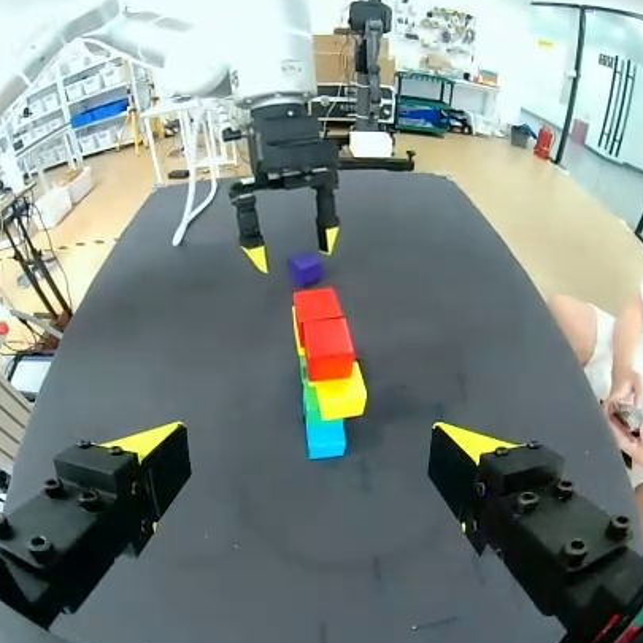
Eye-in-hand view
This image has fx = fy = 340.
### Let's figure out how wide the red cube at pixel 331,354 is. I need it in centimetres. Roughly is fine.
3 centimetres

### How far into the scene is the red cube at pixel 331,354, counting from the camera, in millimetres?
211 millimetres

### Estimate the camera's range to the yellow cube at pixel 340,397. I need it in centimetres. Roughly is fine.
22 centimetres

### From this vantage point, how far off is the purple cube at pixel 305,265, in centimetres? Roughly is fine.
41 centimetres

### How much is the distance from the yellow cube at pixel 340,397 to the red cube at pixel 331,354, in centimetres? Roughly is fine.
3 centimetres

